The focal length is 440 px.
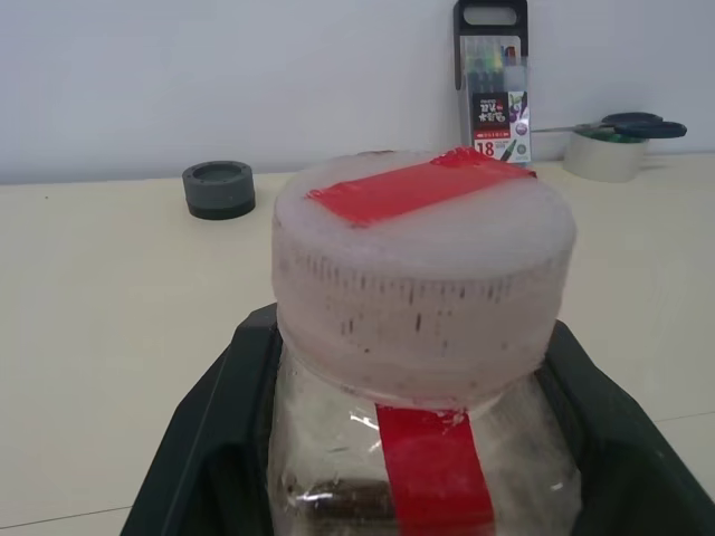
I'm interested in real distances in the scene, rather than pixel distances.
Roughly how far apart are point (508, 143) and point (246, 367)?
47.4cm

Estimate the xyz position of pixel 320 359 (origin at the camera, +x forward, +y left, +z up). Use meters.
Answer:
(0.064, 0.006, -0.013)

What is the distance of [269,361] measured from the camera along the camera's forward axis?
70 millimetres

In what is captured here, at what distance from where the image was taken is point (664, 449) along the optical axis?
0.061 meters

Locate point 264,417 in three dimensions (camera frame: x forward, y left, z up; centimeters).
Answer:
(6.2, 1.4, -2.1)

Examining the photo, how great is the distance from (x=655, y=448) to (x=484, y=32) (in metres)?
0.503

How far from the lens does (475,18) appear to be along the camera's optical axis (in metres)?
0.470

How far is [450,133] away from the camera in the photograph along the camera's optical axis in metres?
0.550

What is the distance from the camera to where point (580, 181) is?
0.533 m

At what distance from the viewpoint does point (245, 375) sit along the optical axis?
0.066m

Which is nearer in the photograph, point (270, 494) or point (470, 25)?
point (270, 494)

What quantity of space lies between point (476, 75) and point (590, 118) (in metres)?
0.219

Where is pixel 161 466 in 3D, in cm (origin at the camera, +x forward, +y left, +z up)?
(5.9, 2.7, -2.7)

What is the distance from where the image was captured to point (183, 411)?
0.211 ft

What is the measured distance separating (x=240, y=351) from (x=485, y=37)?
0.501 meters

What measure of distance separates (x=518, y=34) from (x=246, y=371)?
525 millimetres

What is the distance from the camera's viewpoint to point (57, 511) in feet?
0.579

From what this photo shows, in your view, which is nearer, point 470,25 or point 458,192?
point 458,192

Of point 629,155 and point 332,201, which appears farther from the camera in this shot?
point 629,155

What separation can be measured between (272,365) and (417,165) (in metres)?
0.041

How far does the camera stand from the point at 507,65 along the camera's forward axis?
475 mm
